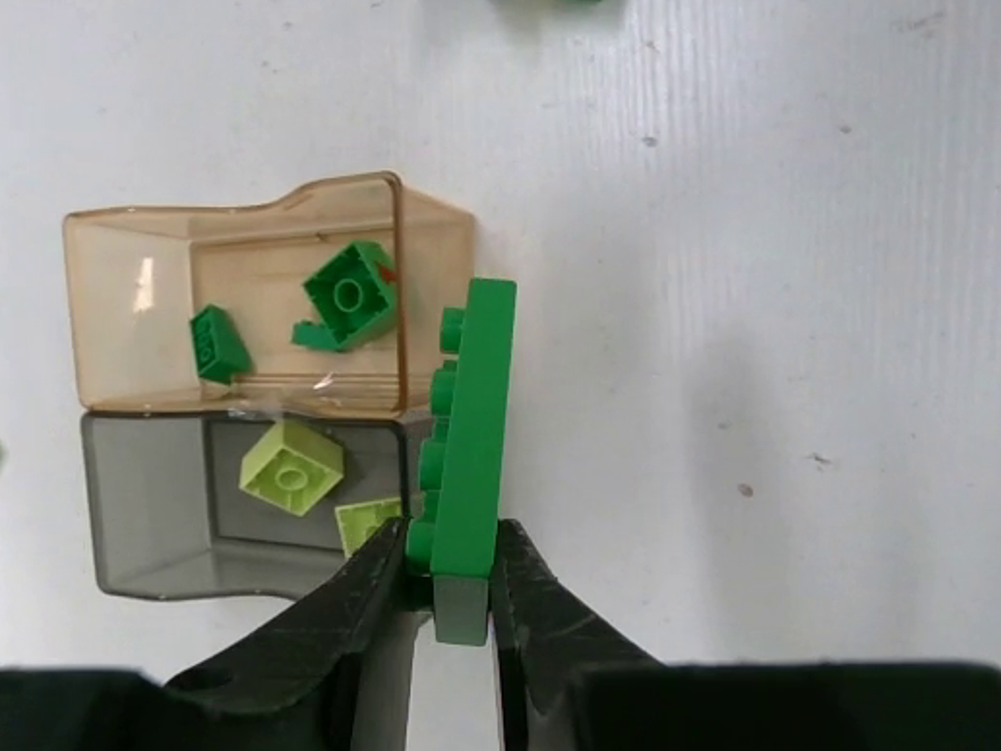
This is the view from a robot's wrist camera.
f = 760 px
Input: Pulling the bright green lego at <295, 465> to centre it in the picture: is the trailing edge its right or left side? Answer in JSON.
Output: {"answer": "left"}
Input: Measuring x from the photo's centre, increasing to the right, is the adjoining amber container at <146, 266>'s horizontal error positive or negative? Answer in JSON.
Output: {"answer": "negative"}
